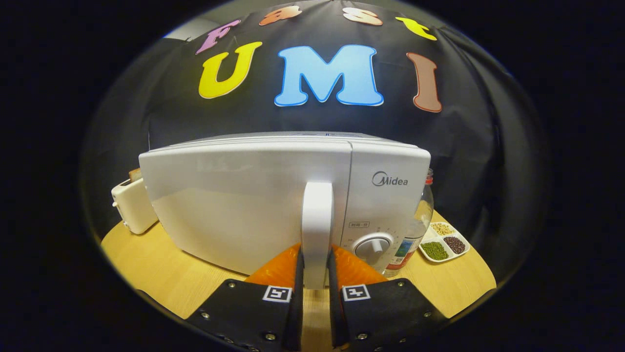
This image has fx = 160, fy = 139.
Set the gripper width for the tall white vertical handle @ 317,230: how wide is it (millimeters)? 19 millimeters.
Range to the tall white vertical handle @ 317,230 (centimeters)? 10 centimeters.
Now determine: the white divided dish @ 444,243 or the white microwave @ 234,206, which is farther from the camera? The white divided dish.
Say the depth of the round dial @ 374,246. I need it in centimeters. 13 centimeters.
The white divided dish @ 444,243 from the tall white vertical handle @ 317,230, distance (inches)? 13 inches.
